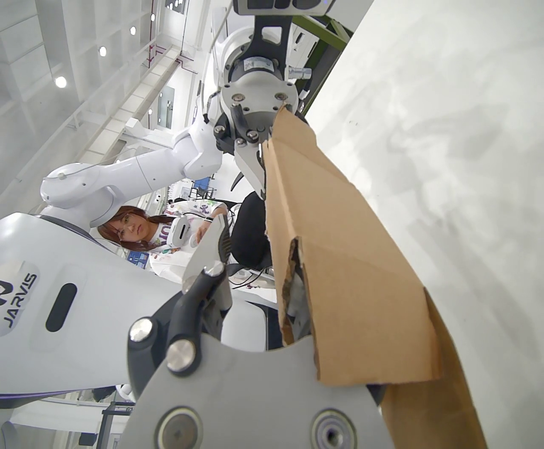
- Tell me the distance from the viewpoint to pixel <54, 78>.
- ~128.5 inches
- Which is at less depth: pixel <69, 217> or pixel <63, 111>?
- pixel <69, 217>
- How far away from the viewer does pixel <217, 271> sit?
- ~3.2 inches
- Roughly how far is pixel <217, 271> from pixel <69, 217> in the actual scene?
- ~18.6 inches
- Distance of pixel <466, 194> from the lens?
- ~7.2 inches
- Range to pixel <395, 79>?
- ~11.3 inches
- Camera-to-pixel <395, 220> range?
- ~10.0 inches
